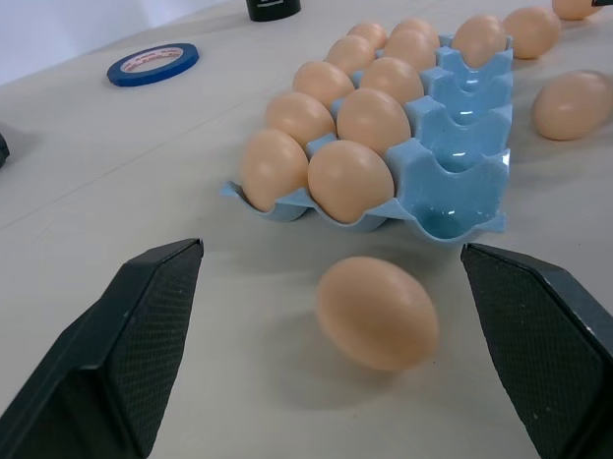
Operator: Estimate the camera's range to point (418, 288). (Unit: mm)
Robot: around 138 millimeters
Operator: Would you say point (382, 93) sits under 300 millimeters away from the camera? Yes or no?
Robot: yes
Operator: How far does point (116, 96) sit from point (502, 29)? (Unit: mm)
Robot: around 420 millimeters
